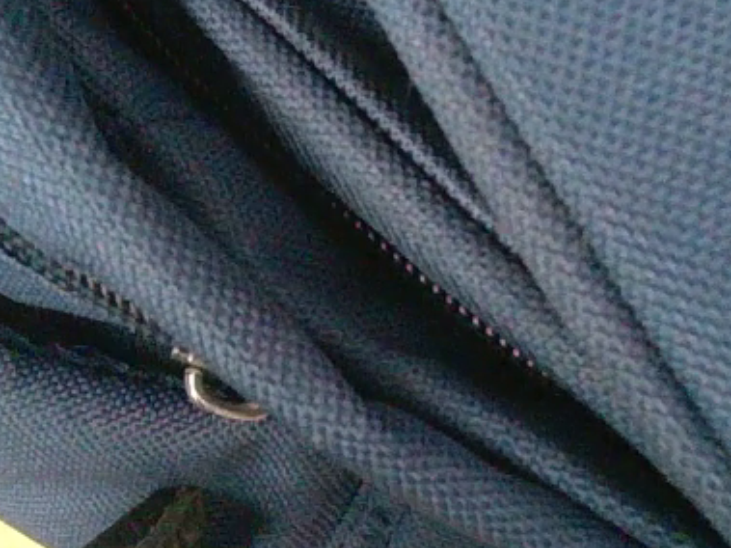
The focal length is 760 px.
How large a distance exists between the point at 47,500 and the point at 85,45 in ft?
0.183

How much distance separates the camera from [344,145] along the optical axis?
65 millimetres

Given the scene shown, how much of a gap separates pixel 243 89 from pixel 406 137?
18mm

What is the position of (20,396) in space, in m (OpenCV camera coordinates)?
(-0.038, 0.013, 0.083)

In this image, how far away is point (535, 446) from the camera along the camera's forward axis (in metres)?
0.065

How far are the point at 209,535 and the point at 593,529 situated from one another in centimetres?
4.7

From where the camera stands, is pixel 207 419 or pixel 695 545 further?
pixel 207 419

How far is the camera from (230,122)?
7.5 cm

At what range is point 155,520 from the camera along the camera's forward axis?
0.083m

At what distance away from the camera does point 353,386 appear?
0.069 meters

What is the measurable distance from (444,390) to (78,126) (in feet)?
0.128

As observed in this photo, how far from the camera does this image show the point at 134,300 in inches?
2.61

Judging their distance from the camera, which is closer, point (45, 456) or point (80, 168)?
point (80, 168)

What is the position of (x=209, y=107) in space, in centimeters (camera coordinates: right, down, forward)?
(-1.5, -1.6, 7.4)

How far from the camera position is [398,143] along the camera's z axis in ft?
0.206

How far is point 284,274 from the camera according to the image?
7.0 cm
